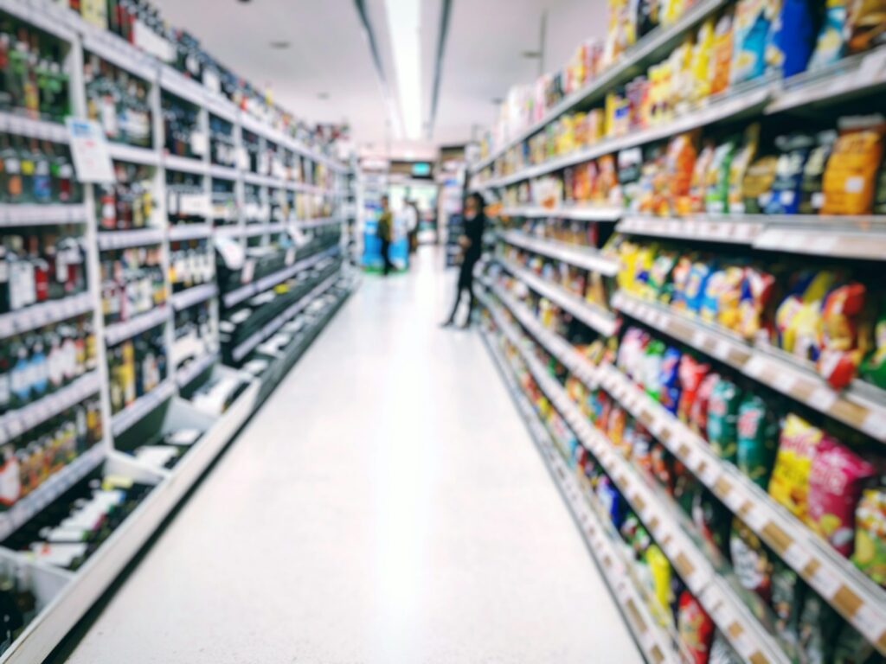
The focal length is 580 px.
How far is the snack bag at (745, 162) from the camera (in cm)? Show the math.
Edges: (752, 123), (731, 213)
Real size ≈ 26.5 cm
Size in the image = sqrt((752 - 731)^2 + (213 - 123)^2) = 92 px
Depth = focal length * real size / size in the image = 580 * 26.5 / 92 = 167.1 cm
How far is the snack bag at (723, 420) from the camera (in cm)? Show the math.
Edges: (725, 378), (719, 456)
Real size ≈ 22.2 cm
Size in the image = sqrt((725 - 719)^2 + (456 - 378)^2) = 78 px
Depth = focal length * real size / size in the image = 580 * 22.2 / 78 = 165.1 cm
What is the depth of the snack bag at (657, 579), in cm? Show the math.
Edges: (652, 544), (669, 613)
Real size ≈ 23.9 cm
Size in the image = sqrt((669 - 652)^2 + (613 - 544)^2) = 71 px
Depth = focal length * real size / size in the image = 580 * 23.9 / 71 = 195.2 cm
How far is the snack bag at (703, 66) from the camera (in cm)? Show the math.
Edges: (704, 23), (698, 102)
Real size ≈ 25.3 cm
Size in the image = sqrt((704 - 698)^2 + (102 - 23)^2) = 79 px
Depth = focal length * real size / size in the image = 580 * 25.3 / 79 = 185.7 cm
